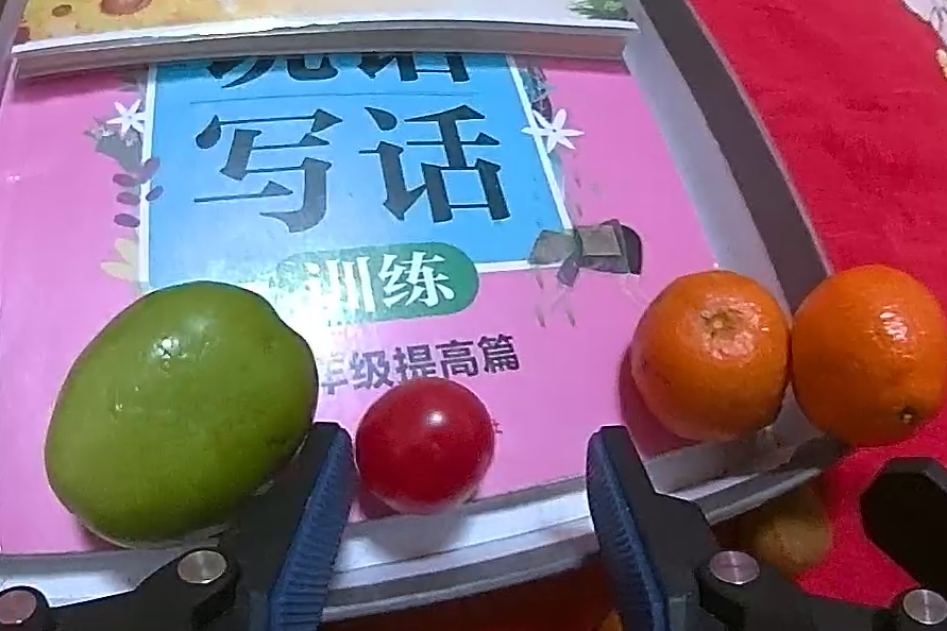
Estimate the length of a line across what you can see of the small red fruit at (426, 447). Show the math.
Actual size ≈ 2.7 cm
Edge pixels: (421, 378), (431, 512)
Apparent size = √((431 − 421)² + (512 − 378)²) = 134 px
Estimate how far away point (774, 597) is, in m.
0.069
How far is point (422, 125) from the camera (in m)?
0.184
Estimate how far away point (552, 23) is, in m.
0.203
